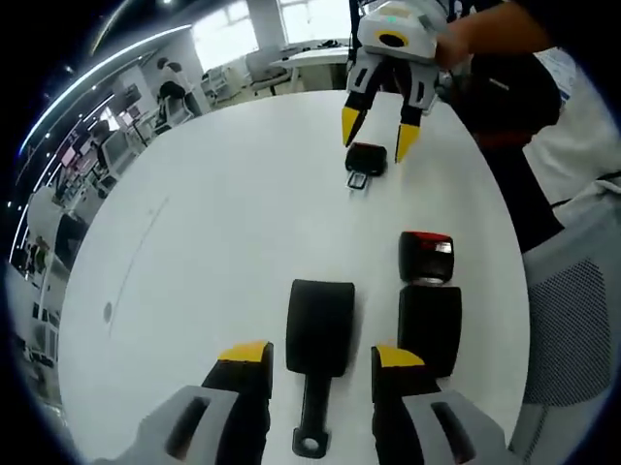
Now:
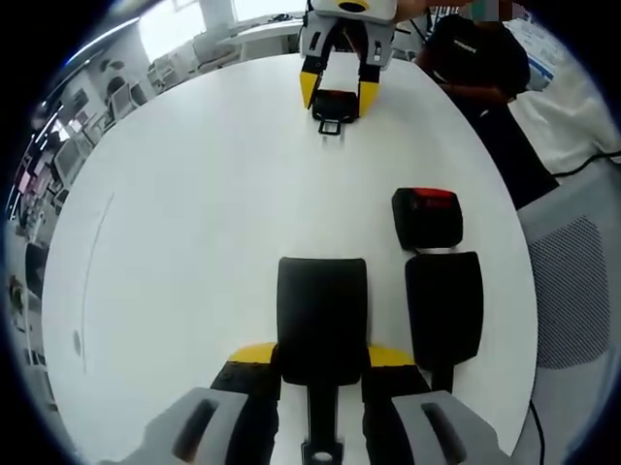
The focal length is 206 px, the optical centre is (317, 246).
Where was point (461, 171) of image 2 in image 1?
[470, 215]
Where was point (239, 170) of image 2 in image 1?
[282, 198]
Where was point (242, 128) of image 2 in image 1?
[288, 162]
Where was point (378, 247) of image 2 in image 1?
[382, 274]
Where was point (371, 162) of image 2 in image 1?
[389, 204]
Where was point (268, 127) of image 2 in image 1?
[310, 164]
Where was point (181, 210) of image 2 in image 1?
[232, 222]
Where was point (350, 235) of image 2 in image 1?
[361, 262]
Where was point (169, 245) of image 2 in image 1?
[218, 248]
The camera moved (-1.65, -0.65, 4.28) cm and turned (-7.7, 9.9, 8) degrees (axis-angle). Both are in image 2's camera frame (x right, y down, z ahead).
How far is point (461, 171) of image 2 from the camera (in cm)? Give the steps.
In image 1: (470, 215)
Lens distortion: too large to triangulate
Estimated depth ≈ 17.4 cm
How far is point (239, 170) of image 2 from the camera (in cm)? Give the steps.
In image 1: (282, 198)
Lens distortion: too large to triangulate
Estimated depth ≈ 17.4 cm
